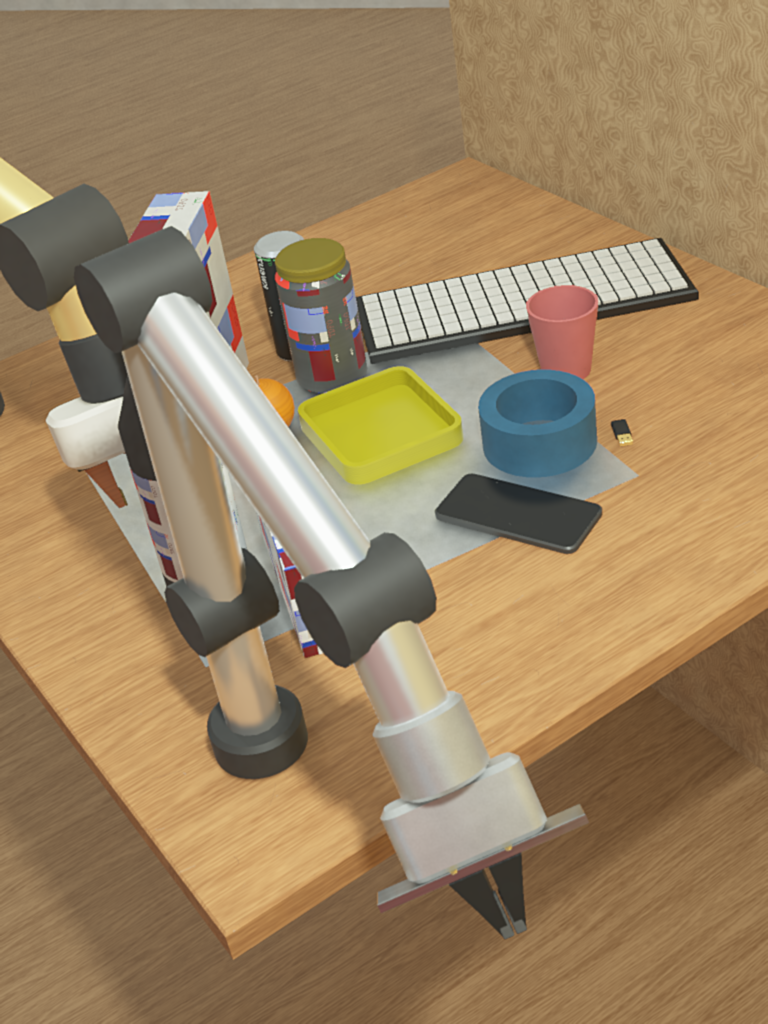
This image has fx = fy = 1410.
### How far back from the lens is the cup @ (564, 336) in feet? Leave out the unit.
4.5

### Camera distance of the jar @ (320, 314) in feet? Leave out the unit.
4.6

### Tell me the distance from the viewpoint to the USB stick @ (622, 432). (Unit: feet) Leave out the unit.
4.4

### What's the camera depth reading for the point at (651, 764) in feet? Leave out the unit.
6.6

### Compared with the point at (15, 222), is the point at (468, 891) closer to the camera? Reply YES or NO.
YES

